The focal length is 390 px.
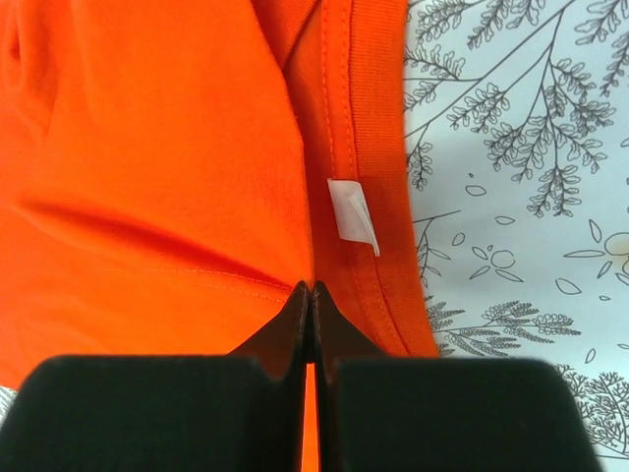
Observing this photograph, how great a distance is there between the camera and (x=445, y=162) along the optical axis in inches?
5.49

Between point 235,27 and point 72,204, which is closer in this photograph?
point 235,27

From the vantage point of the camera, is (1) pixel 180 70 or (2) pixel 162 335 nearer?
(1) pixel 180 70

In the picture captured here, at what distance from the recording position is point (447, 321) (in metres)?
0.17

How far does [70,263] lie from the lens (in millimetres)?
276

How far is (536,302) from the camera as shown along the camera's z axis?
0.483 feet

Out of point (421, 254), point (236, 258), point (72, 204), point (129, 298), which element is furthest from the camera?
point (129, 298)

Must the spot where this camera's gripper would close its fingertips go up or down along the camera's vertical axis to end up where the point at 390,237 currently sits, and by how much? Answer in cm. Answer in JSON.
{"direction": "up", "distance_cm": 2.0}

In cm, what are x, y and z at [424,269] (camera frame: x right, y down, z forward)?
(4.5, 1.2, 16.1)

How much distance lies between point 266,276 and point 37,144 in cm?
16.2

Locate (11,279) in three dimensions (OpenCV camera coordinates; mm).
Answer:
(-251, 32, 315)

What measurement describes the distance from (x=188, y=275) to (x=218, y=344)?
53mm

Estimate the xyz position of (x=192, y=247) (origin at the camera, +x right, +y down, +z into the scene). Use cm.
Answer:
(-6.3, 0.3, 19.8)

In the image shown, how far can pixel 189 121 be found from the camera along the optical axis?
0.17 m

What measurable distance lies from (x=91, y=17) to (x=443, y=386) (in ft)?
0.65

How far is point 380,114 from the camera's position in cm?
13.9

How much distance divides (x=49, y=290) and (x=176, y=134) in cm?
21.1

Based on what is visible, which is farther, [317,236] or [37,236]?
[37,236]

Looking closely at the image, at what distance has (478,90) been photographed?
0.413 feet

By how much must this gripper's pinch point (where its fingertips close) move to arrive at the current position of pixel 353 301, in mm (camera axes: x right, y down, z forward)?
(19, 9, 26)

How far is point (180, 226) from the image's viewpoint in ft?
0.63

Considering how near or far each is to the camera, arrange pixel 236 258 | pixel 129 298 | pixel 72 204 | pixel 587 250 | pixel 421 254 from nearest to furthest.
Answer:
pixel 587 250, pixel 421 254, pixel 236 258, pixel 72 204, pixel 129 298

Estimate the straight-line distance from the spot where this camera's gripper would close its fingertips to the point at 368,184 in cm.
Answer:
4.7

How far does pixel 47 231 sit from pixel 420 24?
23.3cm

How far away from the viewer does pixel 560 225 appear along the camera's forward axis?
0.435ft

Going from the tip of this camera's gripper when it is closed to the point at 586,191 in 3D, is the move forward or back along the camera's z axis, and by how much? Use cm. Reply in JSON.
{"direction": "back", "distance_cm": 2.4}

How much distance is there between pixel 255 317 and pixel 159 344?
96 mm
